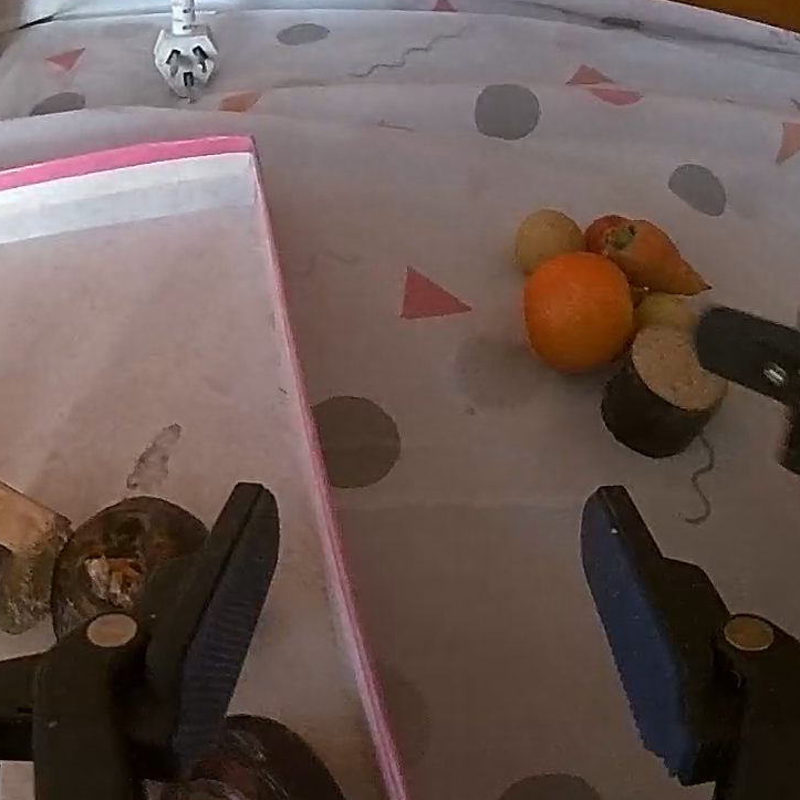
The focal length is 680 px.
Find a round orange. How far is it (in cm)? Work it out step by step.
Location: (577, 298)
Opposite edges: (568, 253), (588, 370)
Size in pixels = √((588 - 568)² + (370 - 253)²) = 119 px
True size ≈ 3.7 cm
Depth = focal length × true size / size in pixels = 680 × 3.7 / 119 = 21.1 cm
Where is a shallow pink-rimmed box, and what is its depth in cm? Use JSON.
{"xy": [79, 328], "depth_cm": 20.3}
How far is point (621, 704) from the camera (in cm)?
14.7
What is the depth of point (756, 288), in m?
0.266
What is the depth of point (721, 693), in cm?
6.7
